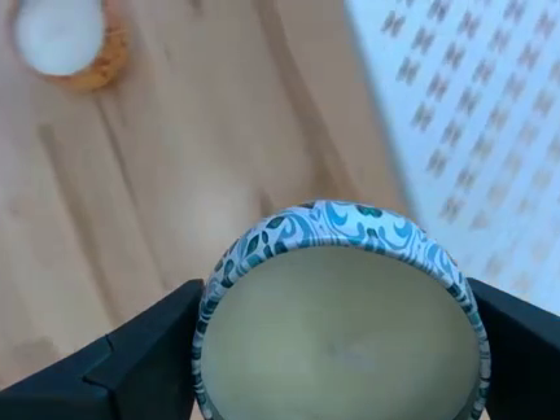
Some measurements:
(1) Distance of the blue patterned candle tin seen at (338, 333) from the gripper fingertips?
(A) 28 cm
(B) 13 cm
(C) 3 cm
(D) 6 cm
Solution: C
